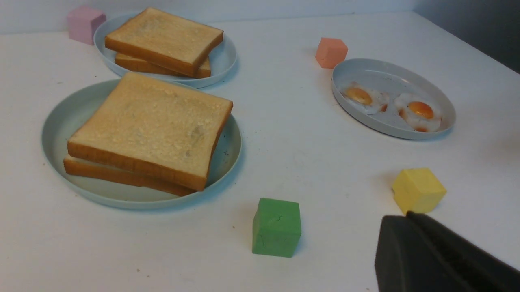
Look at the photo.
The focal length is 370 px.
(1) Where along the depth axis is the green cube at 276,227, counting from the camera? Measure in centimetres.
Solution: 28.4 cm.
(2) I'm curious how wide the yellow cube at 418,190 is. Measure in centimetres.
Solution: I'd estimate 4.7 cm.
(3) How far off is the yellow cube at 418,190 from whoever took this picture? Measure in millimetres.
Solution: Roughly 359 mm from the viewpoint.
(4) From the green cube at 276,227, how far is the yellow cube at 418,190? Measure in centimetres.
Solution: 16.1 cm or so.
